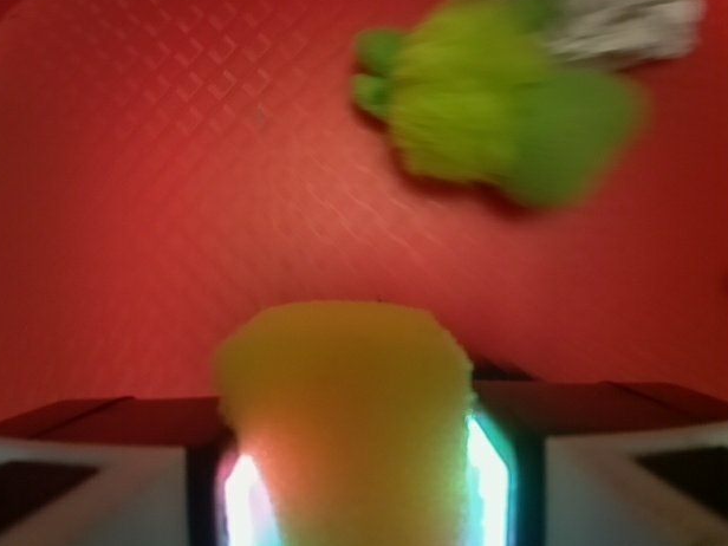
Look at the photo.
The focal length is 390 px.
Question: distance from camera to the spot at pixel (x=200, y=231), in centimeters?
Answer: 13.4 cm

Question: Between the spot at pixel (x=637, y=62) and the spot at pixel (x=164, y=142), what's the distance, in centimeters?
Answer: 16.7 cm

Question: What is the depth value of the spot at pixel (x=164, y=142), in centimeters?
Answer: 13.1 cm

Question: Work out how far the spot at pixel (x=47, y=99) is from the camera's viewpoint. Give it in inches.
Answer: 5.0 in

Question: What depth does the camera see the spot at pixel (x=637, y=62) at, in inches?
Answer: 5.1 in

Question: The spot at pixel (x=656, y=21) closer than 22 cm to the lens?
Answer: Yes

